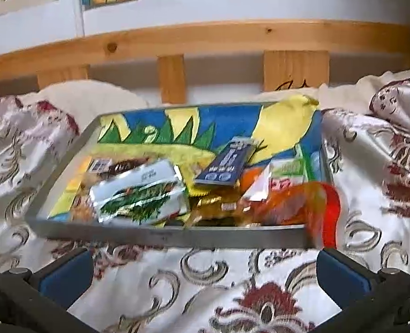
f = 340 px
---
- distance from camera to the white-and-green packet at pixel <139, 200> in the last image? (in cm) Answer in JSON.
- {"value_cm": 36.4}
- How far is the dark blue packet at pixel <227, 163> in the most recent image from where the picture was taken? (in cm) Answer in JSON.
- {"value_cm": 38.1}
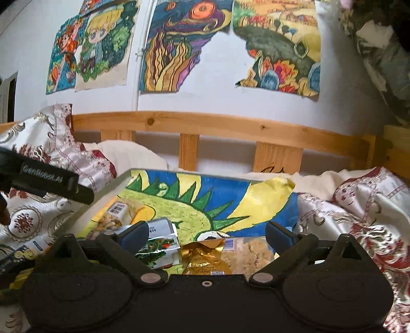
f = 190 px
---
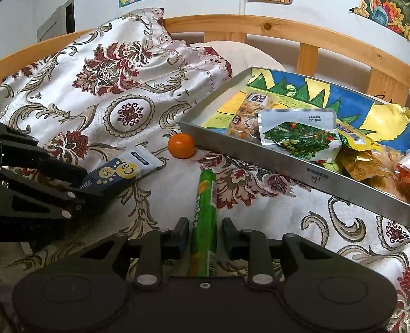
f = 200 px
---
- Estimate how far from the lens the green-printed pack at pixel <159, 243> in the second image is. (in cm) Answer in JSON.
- {"value_cm": 21.7}
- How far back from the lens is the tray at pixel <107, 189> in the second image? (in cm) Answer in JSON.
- {"value_cm": 36.1}
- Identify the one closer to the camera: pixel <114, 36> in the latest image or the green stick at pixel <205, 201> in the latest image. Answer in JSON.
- {"value": "green stick at pixel <205, 201> in the latest image"}
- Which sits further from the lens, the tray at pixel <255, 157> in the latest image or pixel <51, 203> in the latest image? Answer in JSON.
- {"value": "tray at pixel <255, 157> in the latest image"}
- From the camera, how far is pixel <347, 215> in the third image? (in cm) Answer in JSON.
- {"value_cm": 15.2}
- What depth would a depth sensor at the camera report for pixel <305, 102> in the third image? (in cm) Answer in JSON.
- {"value_cm": 32.0}
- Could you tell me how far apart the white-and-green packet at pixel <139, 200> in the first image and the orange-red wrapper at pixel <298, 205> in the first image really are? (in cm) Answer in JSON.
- {"value_cm": 16.9}
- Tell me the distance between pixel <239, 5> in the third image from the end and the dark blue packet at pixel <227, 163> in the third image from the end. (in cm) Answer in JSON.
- {"value_cm": 37.8}
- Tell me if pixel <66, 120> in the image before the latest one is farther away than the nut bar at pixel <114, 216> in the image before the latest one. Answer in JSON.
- {"value": true}
